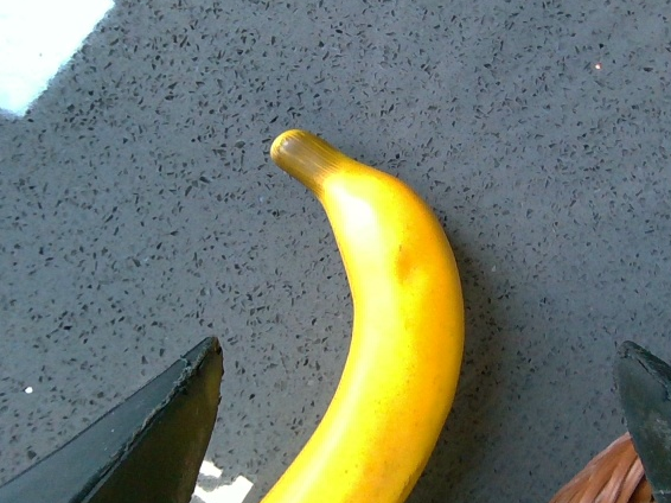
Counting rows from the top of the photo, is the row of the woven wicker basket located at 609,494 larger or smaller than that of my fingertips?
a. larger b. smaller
a

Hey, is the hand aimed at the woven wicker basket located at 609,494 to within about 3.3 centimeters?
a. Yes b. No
b

